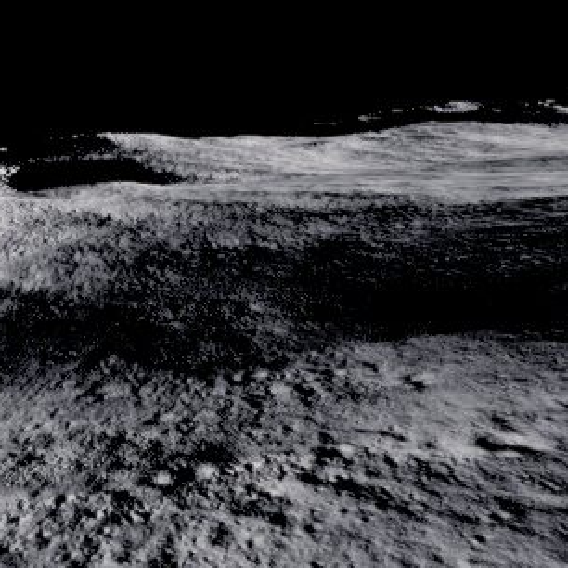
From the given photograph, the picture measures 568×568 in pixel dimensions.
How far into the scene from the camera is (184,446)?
2355cm

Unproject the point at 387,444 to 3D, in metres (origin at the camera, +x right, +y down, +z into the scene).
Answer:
(3.06, 4.79, 19.94)

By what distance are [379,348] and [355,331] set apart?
4.05 m

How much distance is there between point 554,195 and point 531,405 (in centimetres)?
5728

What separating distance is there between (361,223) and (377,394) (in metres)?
46.8

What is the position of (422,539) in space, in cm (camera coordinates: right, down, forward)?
(270, 504, 1347)

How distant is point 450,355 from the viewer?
2978 centimetres

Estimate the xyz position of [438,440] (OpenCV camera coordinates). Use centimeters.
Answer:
(451, 451, 1944)

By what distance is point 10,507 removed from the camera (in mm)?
19204

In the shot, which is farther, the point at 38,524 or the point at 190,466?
the point at 190,466

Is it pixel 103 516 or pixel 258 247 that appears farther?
pixel 258 247

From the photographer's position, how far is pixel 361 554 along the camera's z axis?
13.2 m

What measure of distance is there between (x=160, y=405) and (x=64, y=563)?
618 inches

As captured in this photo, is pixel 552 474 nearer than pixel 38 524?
Yes

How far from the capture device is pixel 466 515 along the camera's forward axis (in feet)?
46.9

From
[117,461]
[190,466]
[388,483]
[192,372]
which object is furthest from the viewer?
[192,372]

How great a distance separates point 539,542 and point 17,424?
1026 inches

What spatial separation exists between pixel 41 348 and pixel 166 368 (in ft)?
48.5

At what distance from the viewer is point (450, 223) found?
6238 centimetres

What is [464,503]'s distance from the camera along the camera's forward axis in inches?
586

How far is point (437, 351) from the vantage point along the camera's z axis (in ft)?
101

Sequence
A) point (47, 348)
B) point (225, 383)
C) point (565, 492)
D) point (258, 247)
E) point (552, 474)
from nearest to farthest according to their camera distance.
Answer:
1. point (565, 492)
2. point (552, 474)
3. point (225, 383)
4. point (47, 348)
5. point (258, 247)

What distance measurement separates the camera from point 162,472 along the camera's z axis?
68.3ft
